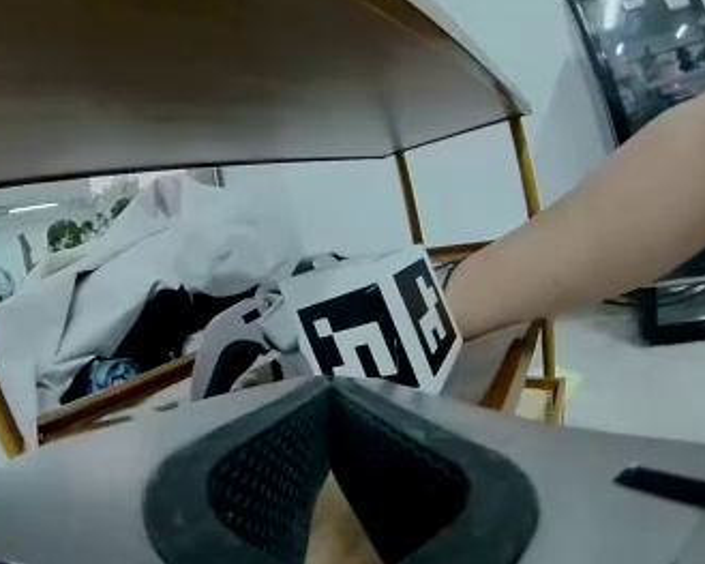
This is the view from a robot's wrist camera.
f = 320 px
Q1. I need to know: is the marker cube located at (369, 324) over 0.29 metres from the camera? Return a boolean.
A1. False

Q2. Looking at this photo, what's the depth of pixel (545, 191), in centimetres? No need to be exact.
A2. Roughly 118 centimetres

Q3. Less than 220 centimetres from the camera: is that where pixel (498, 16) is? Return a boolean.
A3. True

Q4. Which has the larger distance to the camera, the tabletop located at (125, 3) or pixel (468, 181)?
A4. Pixel (468, 181)

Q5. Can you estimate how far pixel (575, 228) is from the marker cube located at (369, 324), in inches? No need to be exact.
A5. Roughly 6 inches

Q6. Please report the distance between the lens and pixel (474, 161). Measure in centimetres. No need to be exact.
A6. Roughly 121 centimetres

